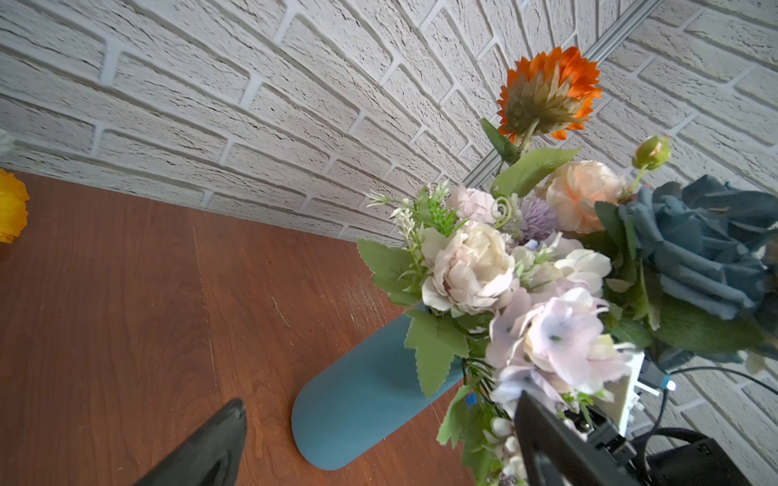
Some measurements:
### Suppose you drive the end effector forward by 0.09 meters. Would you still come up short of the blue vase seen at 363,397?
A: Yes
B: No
A: Yes

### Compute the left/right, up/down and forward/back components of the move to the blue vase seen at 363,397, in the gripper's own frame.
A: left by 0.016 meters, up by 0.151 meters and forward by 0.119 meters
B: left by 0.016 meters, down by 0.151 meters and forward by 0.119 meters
B: left by 0.016 meters, down by 0.151 meters and forward by 0.119 meters

